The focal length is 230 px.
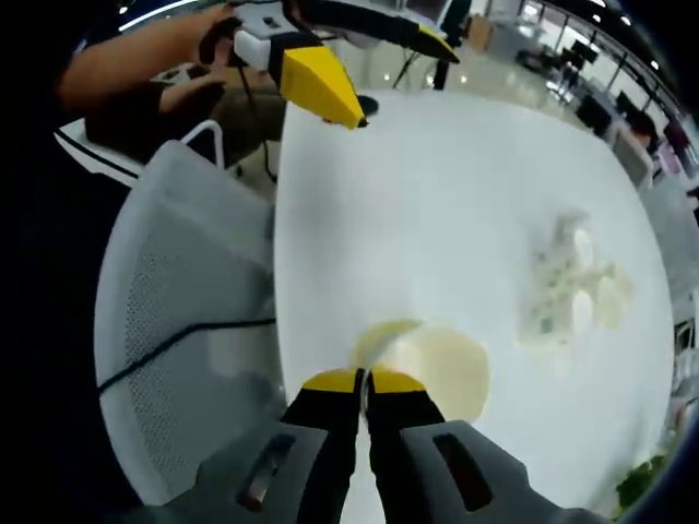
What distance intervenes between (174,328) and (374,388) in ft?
0.595

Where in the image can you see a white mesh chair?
(165,318)

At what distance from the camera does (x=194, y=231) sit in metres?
0.182

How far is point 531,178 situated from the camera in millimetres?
307

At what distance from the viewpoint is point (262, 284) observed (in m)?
0.262

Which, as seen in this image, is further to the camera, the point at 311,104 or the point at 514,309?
the point at 514,309

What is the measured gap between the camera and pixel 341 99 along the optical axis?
0.073m

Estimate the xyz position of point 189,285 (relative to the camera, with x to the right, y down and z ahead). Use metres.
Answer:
(-0.161, 0.019, 0.173)

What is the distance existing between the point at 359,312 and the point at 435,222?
14.2 centimetres

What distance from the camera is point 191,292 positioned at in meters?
0.175

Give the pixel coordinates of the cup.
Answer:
[437,369]

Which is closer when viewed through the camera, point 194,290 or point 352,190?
point 194,290

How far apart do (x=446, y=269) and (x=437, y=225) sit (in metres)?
0.057

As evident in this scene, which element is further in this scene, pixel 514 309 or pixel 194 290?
pixel 514 309

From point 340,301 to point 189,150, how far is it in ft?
0.759

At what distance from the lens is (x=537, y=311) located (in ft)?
0.663

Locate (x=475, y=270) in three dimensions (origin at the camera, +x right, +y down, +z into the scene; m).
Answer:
(0.134, 0.005, 0.250)

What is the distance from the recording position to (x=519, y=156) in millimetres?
325

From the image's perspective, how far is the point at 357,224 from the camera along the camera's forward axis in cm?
27.1
